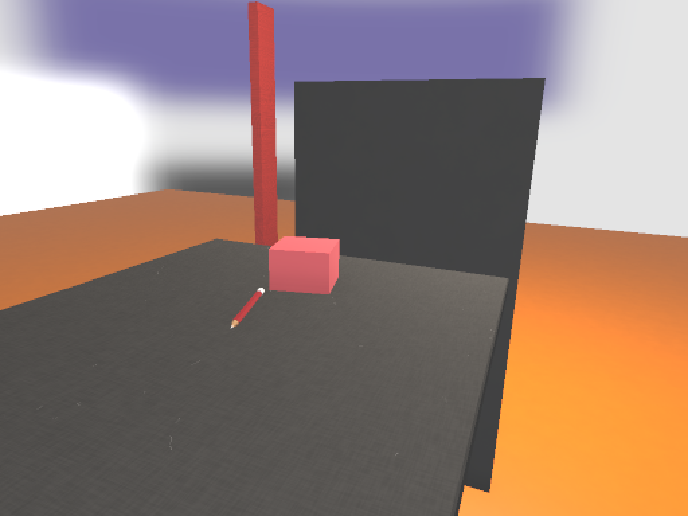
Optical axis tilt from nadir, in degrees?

74°.

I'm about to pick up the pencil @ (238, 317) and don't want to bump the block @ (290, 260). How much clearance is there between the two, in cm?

1.6 centimetres.

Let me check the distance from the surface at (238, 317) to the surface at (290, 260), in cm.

12.8 centimetres.

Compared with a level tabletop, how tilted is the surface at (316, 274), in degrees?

90°.

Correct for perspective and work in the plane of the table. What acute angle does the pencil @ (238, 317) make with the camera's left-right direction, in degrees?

84°.

